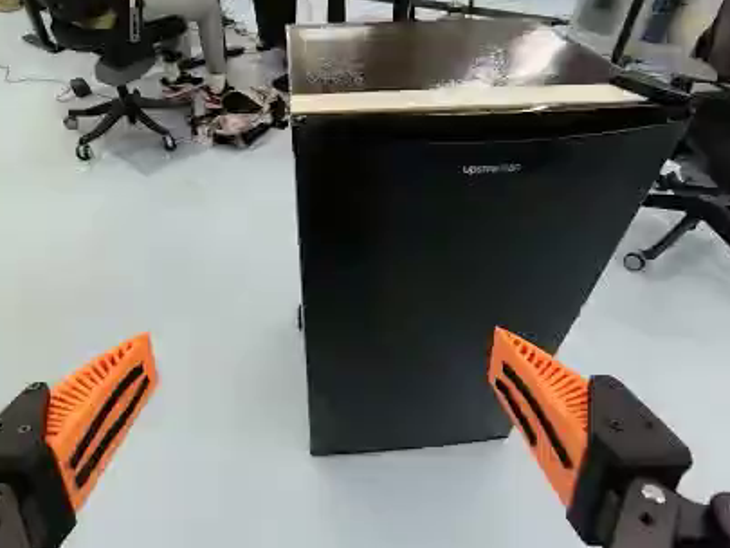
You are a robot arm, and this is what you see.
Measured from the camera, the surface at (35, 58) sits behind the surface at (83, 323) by 1.82 m.
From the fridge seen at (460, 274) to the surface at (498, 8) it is 4.62 m.
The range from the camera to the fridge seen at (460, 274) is 0.64 m.
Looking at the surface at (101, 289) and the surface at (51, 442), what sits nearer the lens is the surface at (51, 442).
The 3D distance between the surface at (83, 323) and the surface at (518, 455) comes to 1.21 m.
